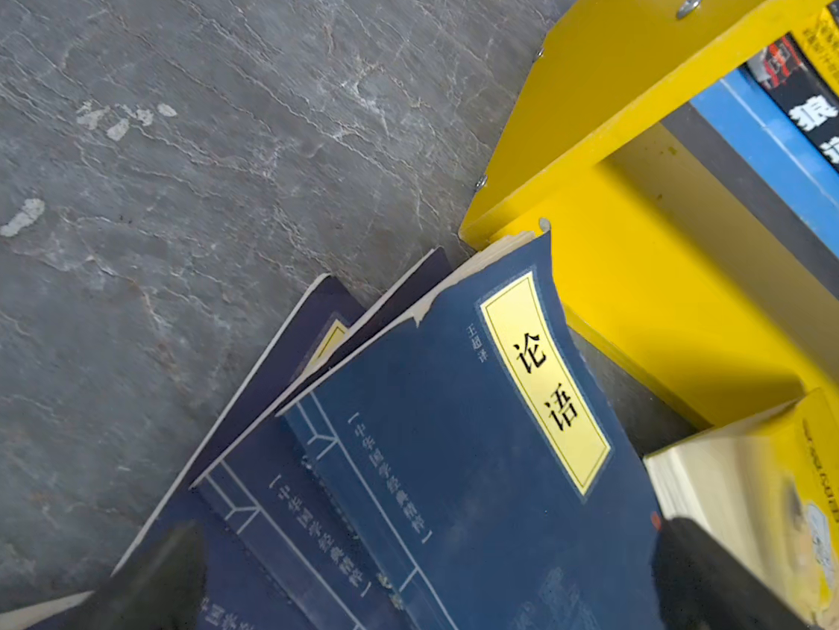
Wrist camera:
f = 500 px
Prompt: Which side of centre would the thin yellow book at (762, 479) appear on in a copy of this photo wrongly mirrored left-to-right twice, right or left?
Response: right

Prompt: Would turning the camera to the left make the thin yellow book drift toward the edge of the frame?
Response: yes

